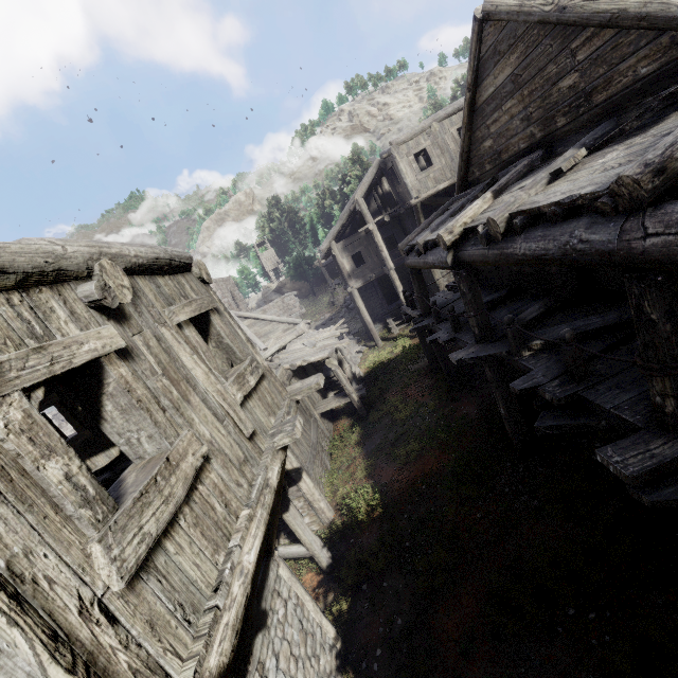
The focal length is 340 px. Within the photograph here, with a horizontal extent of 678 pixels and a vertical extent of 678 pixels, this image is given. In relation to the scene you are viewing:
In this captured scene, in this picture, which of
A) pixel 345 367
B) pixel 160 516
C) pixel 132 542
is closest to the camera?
pixel 132 542

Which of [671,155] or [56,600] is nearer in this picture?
[56,600]

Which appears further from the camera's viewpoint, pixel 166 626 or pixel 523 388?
pixel 523 388

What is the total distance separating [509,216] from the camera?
17.3 feet

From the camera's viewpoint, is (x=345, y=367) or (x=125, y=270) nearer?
(x=125, y=270)

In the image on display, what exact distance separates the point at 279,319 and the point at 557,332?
65.7 feet

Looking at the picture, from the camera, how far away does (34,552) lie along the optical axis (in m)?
1.67

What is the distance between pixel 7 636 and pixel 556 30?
8.84 metres

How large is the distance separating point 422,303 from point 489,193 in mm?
5309

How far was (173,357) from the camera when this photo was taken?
361 centimetres

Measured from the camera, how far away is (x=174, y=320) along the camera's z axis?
394 centimetres

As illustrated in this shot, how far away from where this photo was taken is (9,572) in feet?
5.05

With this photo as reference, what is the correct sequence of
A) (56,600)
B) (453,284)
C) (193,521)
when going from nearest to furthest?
1. (56,600)
2. (193,521)
3. (453,284)

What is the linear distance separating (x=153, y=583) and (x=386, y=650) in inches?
279

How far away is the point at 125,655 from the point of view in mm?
1796

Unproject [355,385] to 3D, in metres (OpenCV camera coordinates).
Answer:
(0.87, 2.43, 17.89)

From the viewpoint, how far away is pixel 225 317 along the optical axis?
545 centimetres

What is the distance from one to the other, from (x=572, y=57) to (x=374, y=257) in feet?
56.4

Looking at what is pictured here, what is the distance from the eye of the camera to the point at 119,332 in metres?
3.05

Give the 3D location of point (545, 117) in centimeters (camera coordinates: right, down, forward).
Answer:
(397, -428, 654)

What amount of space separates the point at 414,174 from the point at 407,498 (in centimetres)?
1492

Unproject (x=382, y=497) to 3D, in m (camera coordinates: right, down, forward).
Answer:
(1.37, 4.94, 10.57)

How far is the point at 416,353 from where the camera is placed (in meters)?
18.2
